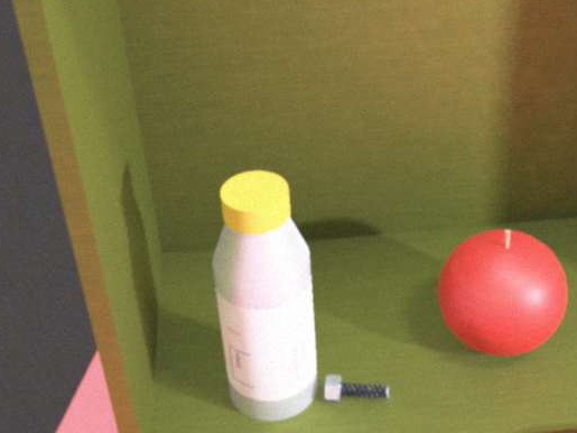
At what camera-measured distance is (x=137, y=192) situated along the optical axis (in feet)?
1.723

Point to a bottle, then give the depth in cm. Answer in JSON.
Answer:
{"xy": [264, 300], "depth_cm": 45.3}

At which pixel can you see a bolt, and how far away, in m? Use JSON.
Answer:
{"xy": [351, 389], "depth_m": 0.504}

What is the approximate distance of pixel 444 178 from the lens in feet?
1.938

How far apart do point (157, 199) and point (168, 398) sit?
125mm

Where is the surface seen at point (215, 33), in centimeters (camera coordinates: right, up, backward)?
(-3.8, 9.6, -52.4)

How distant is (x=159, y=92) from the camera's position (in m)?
0.544

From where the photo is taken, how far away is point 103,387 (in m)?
0.541

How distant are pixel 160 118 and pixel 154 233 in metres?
0.070

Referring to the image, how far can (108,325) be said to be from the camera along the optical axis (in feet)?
1.384

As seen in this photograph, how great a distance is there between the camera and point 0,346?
1648mm

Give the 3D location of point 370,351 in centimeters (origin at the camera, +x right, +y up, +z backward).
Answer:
(4.4, -7.3, -53.6)

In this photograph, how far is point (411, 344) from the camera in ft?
1.764

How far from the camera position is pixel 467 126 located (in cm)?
56.9
